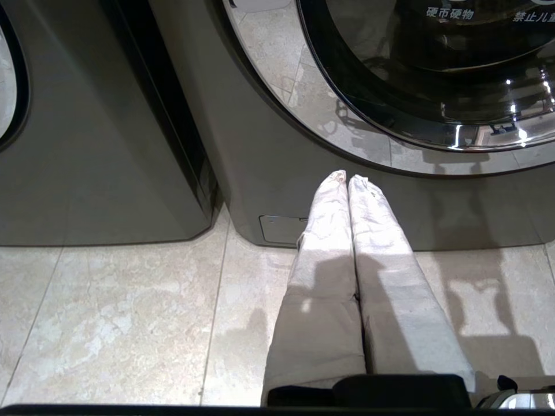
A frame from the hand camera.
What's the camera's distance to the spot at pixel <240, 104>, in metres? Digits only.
0.43
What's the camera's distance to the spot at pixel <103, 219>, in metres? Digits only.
0.71
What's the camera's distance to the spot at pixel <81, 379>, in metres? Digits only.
0.71
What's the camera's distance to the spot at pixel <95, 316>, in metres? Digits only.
0.77
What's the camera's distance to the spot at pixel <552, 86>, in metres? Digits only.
0.39
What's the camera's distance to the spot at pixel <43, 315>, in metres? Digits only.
0.78
